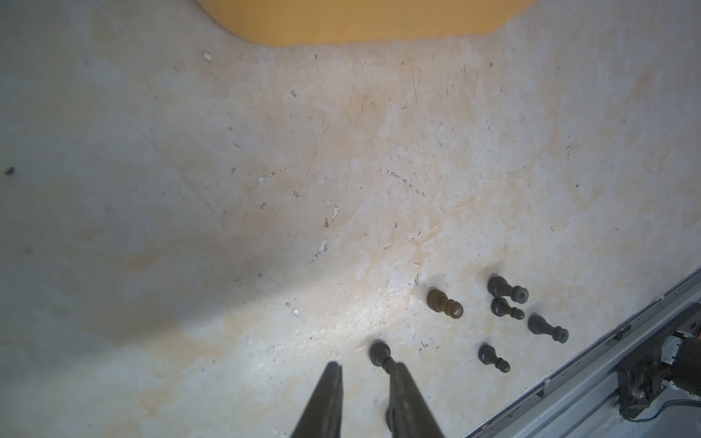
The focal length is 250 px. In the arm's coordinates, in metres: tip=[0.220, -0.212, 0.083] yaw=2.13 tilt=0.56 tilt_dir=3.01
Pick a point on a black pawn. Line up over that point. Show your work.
Black pawn: at (487, 353)
Where the gripper would land: (317, 306)
Error right in the image ≈ 0.145 m
Error up in the image ≈ -0.055 m
Image right, in the arm's axes = (cos(yaw), sin(yaw)) = (cos(2.13), sin(2.13)) = (-0.531, 0.848)
Image up, in the arm's axes = (-sin(yaw), cos(yaw)) = (-0.848, -0.531)
Move = error right × image right + error up × image up = 0.145 × (-0.531, 0.848) + (-0.055) × (-0.848, -0.531) = (-0.030, 0.152) m
Target = tip + move = (0.220, -0.212) + (-0.030, 0.152) = (0.190, -0.060) m
Distance to move = √((-0.030)² + 0.152²) = 0.155 m
Lined up to begin with (within 0.02 m)? 0.155 ≥ 0.02, so no
